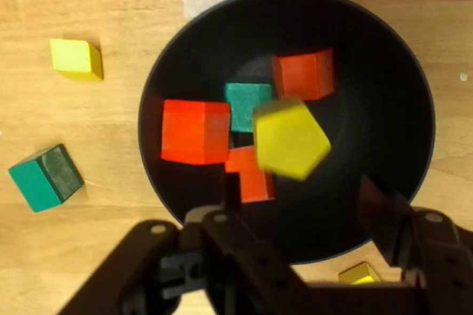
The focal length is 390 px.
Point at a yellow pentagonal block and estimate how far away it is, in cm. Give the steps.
Position in the image: (290, 139)
Edges: (256, 159), (315, 120)
Size in pixels = sqrt((315 - 256)**2 + (159 - 120)**2) = 71 px
True size ~ 4.0 cm
Depth = focal length * true size / size in pixels = 390 * 4.0 / 71 = 22.0 cm
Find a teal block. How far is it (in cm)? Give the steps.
Position in the image: (46, 177)
Edges: (33, 154), (61, 203)
Size in pixels = sqrt((61 - 33)**2 + (203 - 154)**2) = 56 px
True size ~ 4.2 cm
Depth = focal length * true size / size in pixels = 390 * 4.2 / 56 = 29.2 cm
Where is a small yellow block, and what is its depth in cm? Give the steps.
Position in the image: (77, 59)
Edges: (52, 59), (100, 59)
Size in pixels = 100 - 52 = 48 px
True size ~ 3.2 cm
Depth = focal length * true size / size in pixels = 390 * 3.2 / 48 = 26.0 cm
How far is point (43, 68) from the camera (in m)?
0.298
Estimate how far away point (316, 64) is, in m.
0.226
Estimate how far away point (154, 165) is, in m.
0.251
